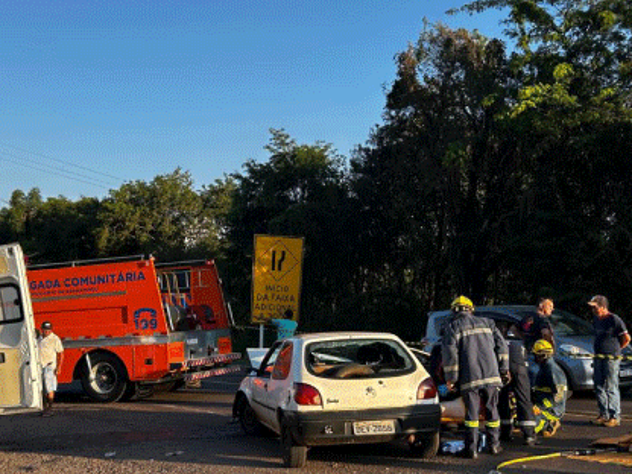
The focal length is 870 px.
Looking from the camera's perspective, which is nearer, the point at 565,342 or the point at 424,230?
the point at 565,342

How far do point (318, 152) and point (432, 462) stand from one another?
24.6m

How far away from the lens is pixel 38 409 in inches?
381

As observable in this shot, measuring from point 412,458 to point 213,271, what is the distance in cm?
974

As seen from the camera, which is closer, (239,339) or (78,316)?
(78,316)

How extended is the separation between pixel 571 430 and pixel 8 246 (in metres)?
7.21

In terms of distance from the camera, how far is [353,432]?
873 cm

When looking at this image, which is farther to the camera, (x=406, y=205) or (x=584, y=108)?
(x=406, y=205)

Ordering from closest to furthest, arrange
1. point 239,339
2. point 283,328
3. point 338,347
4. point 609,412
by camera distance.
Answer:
1. point 338,347
2. point 609,412
3. point 283,328
4. point 239,339

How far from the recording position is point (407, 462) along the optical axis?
9.22 meters

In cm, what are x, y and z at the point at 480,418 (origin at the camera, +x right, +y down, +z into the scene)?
(186, 205, 1004)

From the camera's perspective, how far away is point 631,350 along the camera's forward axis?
14883 millimetres

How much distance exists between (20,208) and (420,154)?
39527mm

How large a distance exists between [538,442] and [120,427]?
5859 millimetres

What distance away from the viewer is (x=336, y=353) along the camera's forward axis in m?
9.50

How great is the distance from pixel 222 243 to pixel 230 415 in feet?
88.3

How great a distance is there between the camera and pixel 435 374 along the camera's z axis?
1031cm

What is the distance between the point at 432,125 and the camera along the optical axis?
25.9 meters

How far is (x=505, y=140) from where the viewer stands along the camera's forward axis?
80.4 ft

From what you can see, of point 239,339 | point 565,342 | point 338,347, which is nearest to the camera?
point 338,347

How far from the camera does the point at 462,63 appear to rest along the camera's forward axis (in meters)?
25.6

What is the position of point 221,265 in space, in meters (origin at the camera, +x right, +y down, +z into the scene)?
(-4.01, 1.19, 36.49)

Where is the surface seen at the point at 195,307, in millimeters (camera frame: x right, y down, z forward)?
(-2523, 1474, 18032)
